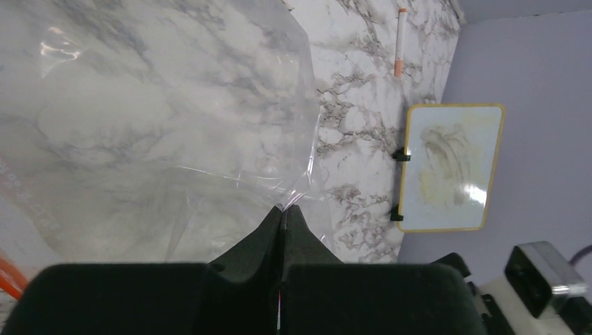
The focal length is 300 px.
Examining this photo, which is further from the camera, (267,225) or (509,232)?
(509,232)

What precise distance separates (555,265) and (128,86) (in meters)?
0.363

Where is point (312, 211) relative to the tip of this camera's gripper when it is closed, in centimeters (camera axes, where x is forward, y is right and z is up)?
(35.4, 3.0, -4.7)

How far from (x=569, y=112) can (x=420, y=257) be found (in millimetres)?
497

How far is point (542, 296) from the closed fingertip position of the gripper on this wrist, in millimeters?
195

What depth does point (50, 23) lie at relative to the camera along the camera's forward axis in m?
0.220

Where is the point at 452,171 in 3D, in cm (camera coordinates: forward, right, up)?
(67.9, 34.6, 0.0)

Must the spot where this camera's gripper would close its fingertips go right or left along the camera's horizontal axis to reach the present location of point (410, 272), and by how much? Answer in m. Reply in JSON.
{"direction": "right", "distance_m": 0.020}

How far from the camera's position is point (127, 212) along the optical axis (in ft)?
0.945

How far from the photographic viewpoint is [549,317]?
0.209 meters

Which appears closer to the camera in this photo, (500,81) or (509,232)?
(509,232)

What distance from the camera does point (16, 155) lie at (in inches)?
8.74

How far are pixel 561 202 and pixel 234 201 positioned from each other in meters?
0.734

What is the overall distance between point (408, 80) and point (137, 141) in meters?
0.568

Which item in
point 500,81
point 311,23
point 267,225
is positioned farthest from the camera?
point 500,81

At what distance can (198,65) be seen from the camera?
30.8 cm

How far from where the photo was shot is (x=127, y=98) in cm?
26.7

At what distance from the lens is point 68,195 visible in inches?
9.88

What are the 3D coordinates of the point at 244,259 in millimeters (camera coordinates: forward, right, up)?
(79, -14, -23)

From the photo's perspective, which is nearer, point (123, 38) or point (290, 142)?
point (123, 38)

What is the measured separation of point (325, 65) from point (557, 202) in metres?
0.634

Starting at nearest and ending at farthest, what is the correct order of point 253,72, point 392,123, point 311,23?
1. point 253,72
2. point 311,23
3. point 392,123

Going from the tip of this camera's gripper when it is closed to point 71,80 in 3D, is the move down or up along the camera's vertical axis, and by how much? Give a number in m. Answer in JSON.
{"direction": "up", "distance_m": 0.090}

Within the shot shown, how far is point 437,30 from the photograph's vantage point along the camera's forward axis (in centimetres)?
71.0

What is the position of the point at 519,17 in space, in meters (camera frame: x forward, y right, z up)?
(0.775, 0.571, 0.398)

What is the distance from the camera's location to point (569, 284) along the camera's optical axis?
198 mm

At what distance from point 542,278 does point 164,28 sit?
363 millimetres
